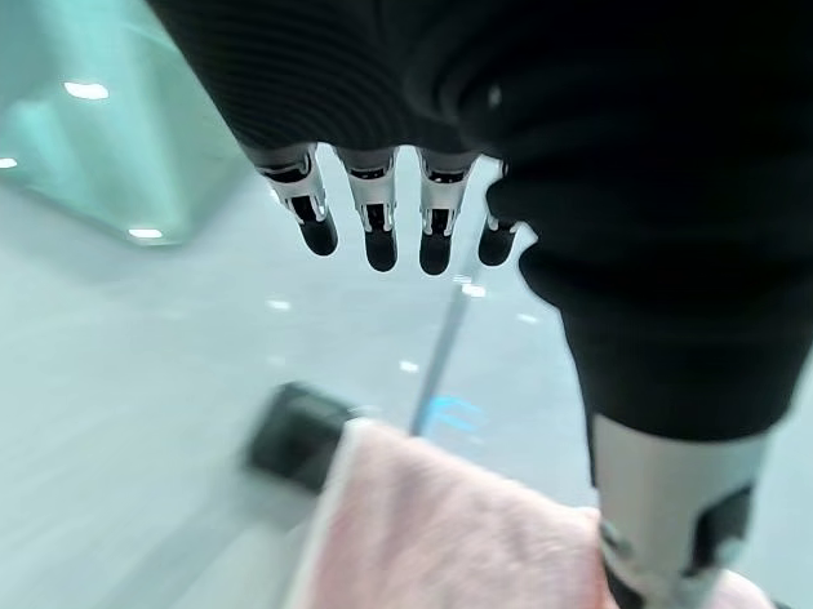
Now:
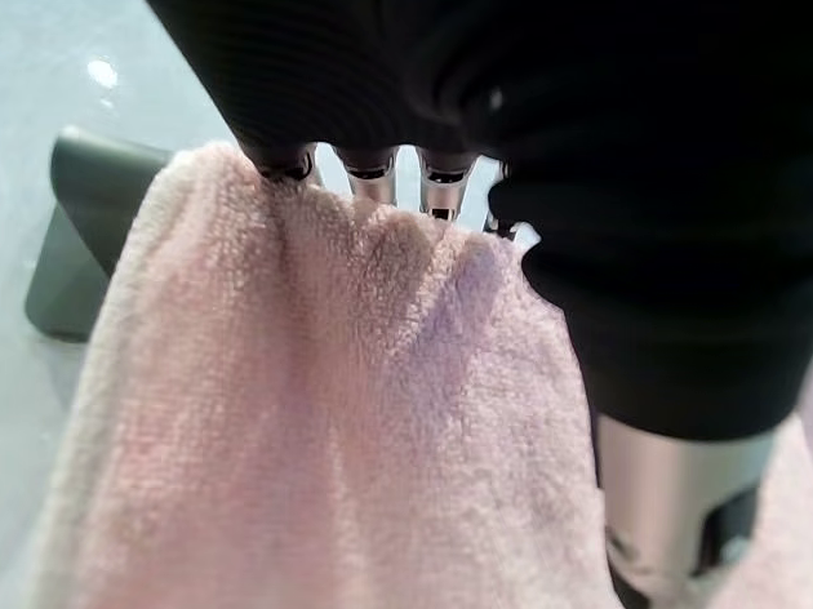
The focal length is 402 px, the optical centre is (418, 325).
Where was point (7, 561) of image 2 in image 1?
[180, 567]
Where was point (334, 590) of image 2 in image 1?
out of view
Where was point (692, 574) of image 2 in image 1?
on the gripper
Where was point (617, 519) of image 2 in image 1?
on the gripper
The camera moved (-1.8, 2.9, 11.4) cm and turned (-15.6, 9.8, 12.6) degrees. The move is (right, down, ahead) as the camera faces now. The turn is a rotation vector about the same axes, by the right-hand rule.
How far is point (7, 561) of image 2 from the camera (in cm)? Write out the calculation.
In image 1: (180, 567)
Lens distortion: small
With the camera's turn undone = (180, 567) rotated by (15.6, -9.8, -12.6) degrees = (166, 503)
Parallax in x = 166 − 7 = 159 px
Pixels from centre = 166 − 418 = -252 px
Depth = (focal length × move right − pixels from centre × move ahead) / parallax = (402 × (-1.8) − (-252) × 11.4) / 159 = (-723.6 − (-2872.8)) / 159 = 2149.2 / 159 = 13.5 cm
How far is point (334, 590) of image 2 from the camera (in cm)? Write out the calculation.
In image 1: out of view, so can't triangulate
Depth by eye ≈ 13.5 cm
